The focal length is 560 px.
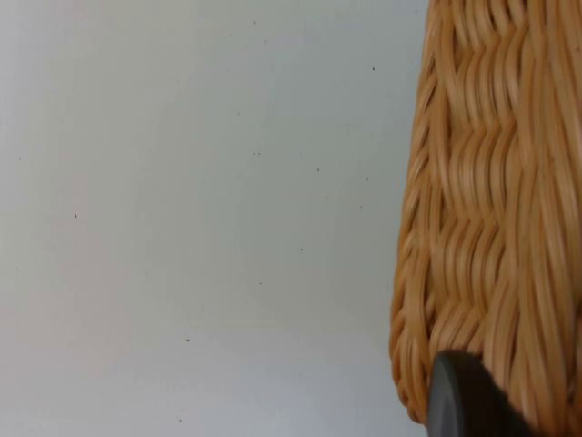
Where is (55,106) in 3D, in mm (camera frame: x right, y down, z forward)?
(-98, -50, 232)

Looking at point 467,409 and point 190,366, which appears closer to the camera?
point 467,409

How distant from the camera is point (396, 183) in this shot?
0.303 m

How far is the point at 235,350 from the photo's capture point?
25.6 centimetres

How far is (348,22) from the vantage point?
29.6 cm

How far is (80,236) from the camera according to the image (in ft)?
0.759

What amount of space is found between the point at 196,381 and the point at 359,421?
0.088 metres

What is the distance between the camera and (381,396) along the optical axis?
11.35 inches

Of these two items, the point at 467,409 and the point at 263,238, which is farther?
the point at 263,238

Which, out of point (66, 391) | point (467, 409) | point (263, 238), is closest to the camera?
point (467, 409)

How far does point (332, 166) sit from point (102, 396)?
0.151m

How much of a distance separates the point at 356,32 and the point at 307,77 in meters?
0.041

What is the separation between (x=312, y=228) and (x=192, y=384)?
9.3 centimetres

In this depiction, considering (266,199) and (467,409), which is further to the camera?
(266,199)

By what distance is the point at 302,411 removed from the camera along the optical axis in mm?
268

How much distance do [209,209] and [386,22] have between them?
5.77 inches

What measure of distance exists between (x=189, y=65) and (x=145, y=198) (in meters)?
0.065

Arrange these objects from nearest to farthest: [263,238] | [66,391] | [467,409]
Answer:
[467,409] → [66,391] → [263,238]

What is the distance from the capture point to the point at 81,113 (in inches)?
9.28

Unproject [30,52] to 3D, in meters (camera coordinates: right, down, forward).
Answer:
(-0.107, -0.072, 0.229)

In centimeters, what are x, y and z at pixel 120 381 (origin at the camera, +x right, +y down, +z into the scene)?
(-7.2, 6.3, 23.4)

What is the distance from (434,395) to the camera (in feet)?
0.382

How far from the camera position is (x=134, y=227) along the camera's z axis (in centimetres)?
24.1
